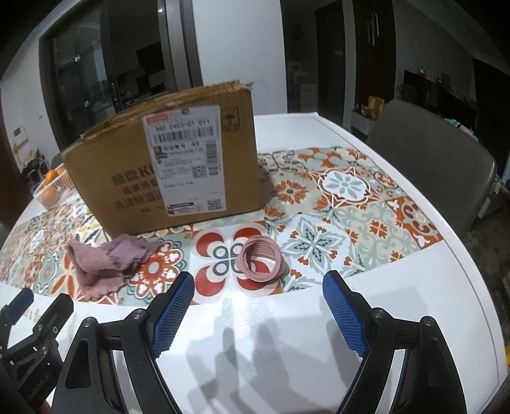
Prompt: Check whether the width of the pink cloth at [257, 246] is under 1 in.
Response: no

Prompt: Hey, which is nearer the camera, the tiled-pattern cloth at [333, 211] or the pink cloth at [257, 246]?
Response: the pink cloth

